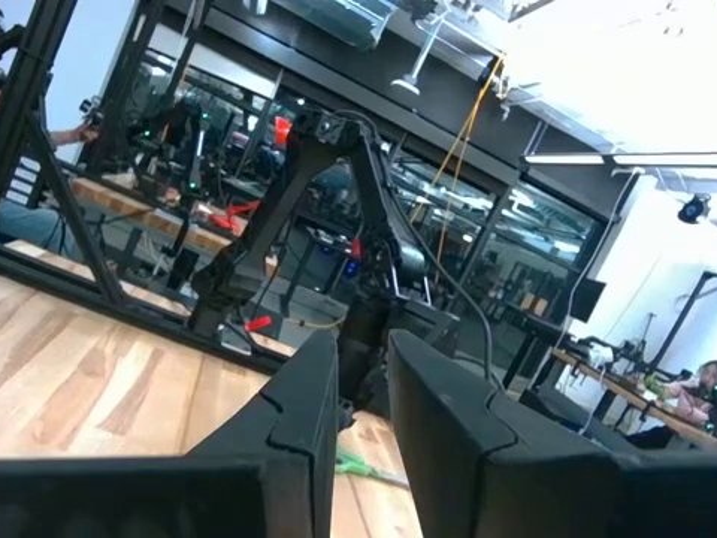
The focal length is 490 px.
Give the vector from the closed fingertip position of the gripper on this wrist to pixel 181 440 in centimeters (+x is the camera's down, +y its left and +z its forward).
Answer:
(16.7, 19.5, 40.3)

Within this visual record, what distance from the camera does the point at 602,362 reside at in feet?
12.052

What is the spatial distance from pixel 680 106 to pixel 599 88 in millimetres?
570

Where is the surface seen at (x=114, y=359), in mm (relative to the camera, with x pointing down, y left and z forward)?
(116, 314, 604)

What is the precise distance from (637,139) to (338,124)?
172.93 inches

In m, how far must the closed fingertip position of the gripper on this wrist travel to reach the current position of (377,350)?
0.470

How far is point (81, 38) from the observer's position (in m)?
3.289

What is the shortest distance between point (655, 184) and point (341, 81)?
10.390 ft

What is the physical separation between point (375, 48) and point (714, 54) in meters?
2.461

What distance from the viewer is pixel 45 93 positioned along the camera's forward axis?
646mm

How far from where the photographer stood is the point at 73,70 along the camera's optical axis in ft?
10.833

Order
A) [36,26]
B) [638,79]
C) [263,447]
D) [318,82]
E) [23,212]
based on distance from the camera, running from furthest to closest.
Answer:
[318,82] → [638,79] → [23,212] → [36,26] → [263,447]

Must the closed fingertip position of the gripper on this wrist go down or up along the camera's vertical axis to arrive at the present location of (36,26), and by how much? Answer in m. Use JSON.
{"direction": "up", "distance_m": 0.341}

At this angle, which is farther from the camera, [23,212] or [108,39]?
[108,39]

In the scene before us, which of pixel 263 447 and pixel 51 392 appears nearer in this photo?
pixel 263 447

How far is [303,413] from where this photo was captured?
0.221 feet

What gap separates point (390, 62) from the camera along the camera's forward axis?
14.352 ft

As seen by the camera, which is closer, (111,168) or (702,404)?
(111,168)

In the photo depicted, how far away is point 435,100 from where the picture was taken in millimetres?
4517

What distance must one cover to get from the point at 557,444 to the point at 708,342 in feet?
15.122

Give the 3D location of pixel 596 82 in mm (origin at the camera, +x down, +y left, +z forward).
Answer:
(-1448, -1849, 3881)

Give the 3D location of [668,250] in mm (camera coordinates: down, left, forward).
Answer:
(-170, -2828, 4610)

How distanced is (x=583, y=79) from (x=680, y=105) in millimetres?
696

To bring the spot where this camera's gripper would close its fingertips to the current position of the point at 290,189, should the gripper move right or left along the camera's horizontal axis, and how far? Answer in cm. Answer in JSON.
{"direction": "left", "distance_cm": 10.5}

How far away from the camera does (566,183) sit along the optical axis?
15.951ft

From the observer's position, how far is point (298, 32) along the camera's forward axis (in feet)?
13.671

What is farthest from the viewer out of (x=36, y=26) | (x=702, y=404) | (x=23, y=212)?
(x=702, y=404)
